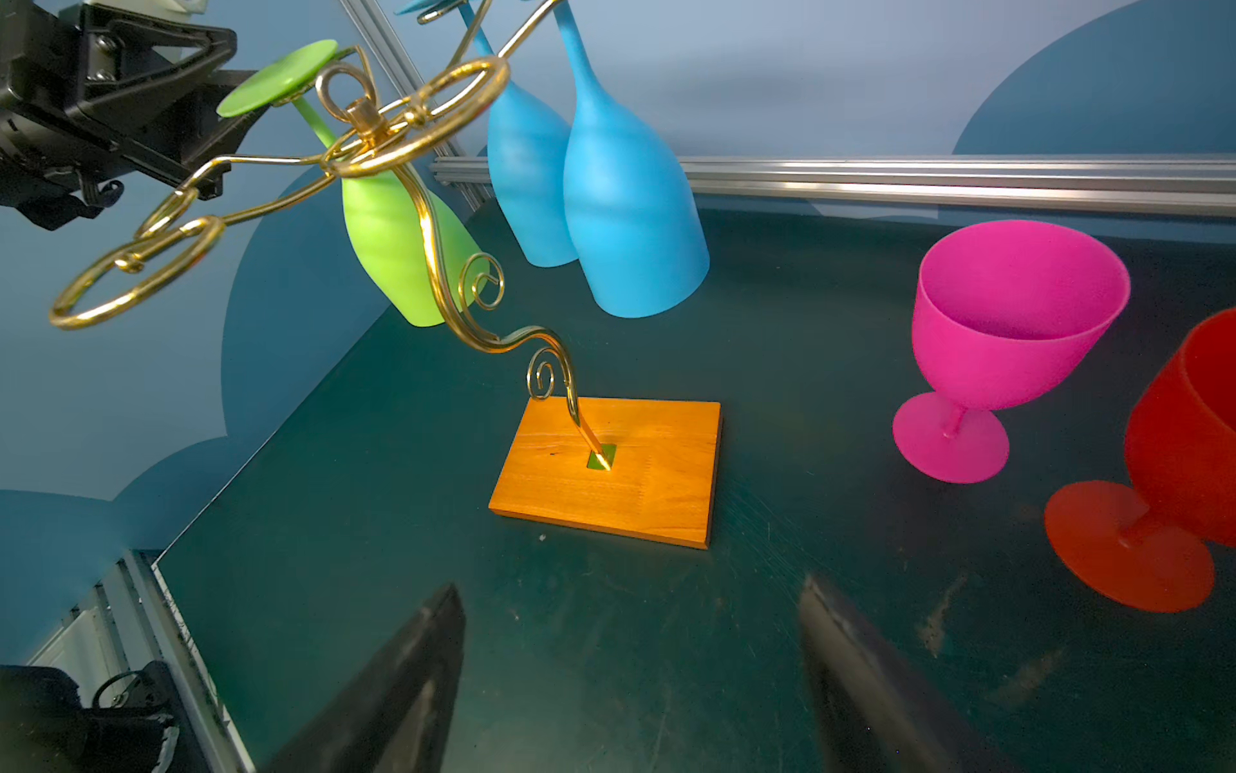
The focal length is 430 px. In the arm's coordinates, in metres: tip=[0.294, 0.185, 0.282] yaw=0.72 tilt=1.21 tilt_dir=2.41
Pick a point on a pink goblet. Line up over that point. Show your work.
Pink goblet: at (1016, 314)
Spot straight below the gripper: (741, 710)
Offset right in the image ≈ 0.211 m
Offset up in the image ≈ 0.170 m
Image right, in the arm's axes = (cos(yaw), sin(yaw)) = (cos(0.72), sin(0.72)) = (0.752, 0.659)
Image up, in the arm's axes = (-sin(yaw), cos(yaw)) = (-0.659, 0.752)
Move = offset right * image right + offset up * image up = 0.211 * (0.752, 0.659) + 0.170 * (-0.659, 0.752) = (0.047, 0.267) m
Goal = tip + move = (0.294, 0.185) + (0.047, 0.267) = (0.341, 0.452) m
Length of the move = sqrt(0.047^2 + 0.267^2) = 0.271 m
Lined up to begin with (within 0.02 m)? 0.271 >= 0.02, so no
